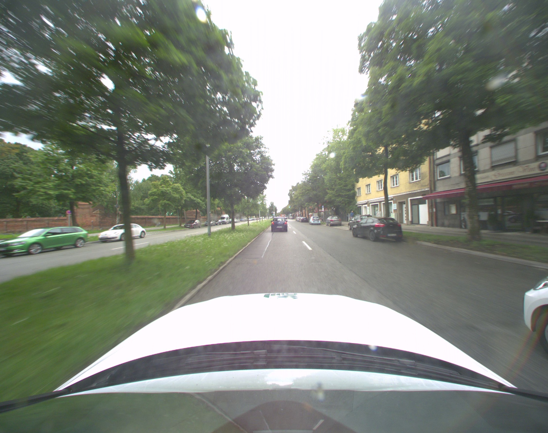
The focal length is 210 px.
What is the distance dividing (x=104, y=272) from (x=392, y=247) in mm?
10451

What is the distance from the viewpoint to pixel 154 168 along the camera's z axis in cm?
765

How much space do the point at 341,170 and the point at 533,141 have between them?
10.4 m

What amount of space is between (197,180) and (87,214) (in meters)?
25.6

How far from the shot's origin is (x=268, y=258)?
24.1 feet

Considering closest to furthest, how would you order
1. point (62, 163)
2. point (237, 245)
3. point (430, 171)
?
point (237, 245) < point (62, 163) < point (430, 171)

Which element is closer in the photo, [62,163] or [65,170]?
[62,163]

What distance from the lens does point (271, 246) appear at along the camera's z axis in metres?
10.3

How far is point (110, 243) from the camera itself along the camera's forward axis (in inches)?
610

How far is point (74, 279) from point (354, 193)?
121 ft

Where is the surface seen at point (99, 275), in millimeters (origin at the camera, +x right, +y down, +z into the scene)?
(-4132, 1378, 4736)

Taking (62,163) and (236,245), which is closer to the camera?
(236,245)

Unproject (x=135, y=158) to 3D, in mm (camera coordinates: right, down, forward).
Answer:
(-4120, -1616, 5928)

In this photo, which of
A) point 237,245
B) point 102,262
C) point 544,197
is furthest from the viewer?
point 544,197

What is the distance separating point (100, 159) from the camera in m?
7.44

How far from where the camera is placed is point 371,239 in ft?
39.9

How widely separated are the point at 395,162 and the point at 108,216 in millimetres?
38307

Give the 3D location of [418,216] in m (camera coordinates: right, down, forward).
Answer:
(14.41, 0.11, 21.02)

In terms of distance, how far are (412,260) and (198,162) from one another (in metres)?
8.81

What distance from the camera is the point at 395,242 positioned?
1115 cm

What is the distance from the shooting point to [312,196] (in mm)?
41673

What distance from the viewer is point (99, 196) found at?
1952 cm

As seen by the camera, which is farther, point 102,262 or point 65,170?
point 65,170
